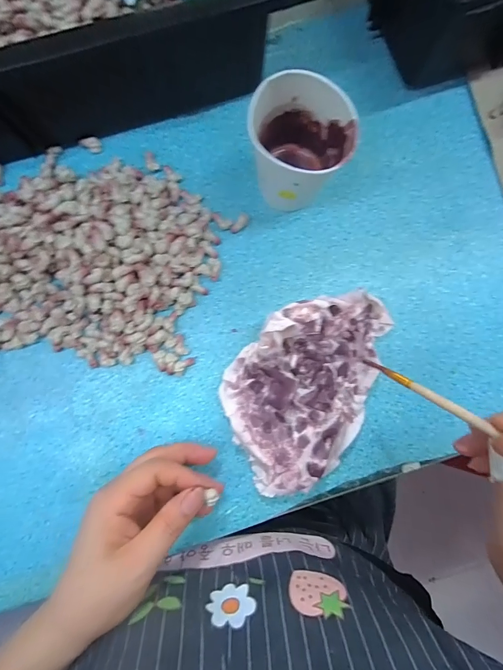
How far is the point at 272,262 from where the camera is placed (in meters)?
0.304

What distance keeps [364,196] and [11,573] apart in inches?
17.80

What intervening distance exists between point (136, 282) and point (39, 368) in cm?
11.8

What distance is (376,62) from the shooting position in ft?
1.020

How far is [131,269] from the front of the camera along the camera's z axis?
0.892 ft

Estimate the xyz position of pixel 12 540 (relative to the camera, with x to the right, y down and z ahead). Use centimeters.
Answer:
(-20.2, 17.4, 28.4)

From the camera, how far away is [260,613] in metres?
0.229

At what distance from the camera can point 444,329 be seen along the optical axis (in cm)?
30.4

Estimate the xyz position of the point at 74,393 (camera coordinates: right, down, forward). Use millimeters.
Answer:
(-156, 51, 296)

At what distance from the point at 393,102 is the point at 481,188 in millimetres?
114

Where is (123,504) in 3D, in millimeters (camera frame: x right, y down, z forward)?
(-85, 113, 223)

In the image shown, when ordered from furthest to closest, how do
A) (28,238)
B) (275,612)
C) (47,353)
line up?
(47,353) > (28,238) > (275,612)

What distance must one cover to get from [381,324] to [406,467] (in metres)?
0.131

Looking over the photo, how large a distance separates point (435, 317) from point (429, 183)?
0.401 ft

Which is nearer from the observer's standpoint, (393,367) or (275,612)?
(275,612)

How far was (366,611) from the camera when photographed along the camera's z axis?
22.6 centimetres

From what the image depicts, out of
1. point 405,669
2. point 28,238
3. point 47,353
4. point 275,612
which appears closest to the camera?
point 405,669

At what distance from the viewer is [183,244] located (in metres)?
0.281

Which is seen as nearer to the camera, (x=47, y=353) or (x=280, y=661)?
(x=280, y=661)

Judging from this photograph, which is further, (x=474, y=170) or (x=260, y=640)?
(x=474, y=170)

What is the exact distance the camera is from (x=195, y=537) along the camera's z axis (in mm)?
293

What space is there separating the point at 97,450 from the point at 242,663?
184mm

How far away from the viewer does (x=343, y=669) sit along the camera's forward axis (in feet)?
0.642
